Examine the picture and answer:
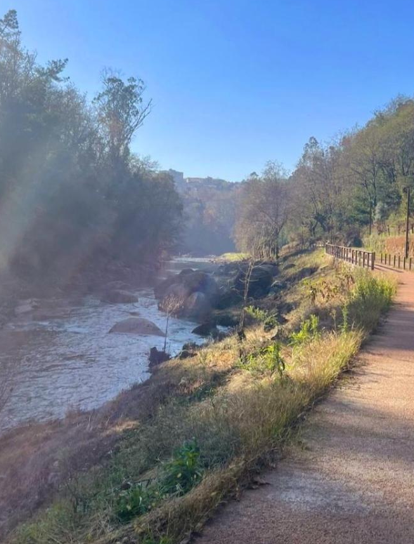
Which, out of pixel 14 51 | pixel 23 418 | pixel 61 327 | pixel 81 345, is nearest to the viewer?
pixel 23 418

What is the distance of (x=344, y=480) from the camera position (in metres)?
4.24

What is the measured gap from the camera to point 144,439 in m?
6.65

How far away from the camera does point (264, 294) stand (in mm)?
37931

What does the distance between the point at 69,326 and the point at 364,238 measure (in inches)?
1559

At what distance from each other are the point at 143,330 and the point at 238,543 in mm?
19486

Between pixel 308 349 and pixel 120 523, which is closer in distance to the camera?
pixel 120 523

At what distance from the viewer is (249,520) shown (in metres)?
3.61

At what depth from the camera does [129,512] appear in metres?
3.84

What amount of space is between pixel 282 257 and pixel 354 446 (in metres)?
53.6

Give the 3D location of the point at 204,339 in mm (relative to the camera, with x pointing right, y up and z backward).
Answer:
(-95, -2599, -21764)

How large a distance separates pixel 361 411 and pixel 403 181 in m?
53.8

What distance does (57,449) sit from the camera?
913 cm

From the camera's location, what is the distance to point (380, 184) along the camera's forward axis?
58753mm

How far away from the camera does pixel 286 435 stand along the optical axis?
202 inches

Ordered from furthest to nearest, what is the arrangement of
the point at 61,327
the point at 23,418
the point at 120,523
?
the point at 61,327 → the point at 23,418 → the point at 120,523

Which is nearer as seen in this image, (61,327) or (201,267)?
(61,327)

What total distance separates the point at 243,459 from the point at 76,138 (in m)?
50.5

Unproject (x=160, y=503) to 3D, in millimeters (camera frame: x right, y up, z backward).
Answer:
(-315, -1572, -3877)

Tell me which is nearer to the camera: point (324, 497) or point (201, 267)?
point (324, 497)

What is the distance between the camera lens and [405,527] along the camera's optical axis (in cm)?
349

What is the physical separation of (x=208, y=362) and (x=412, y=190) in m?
50.2

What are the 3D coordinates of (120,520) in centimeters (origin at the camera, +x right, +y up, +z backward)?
(-57, -164, -376)
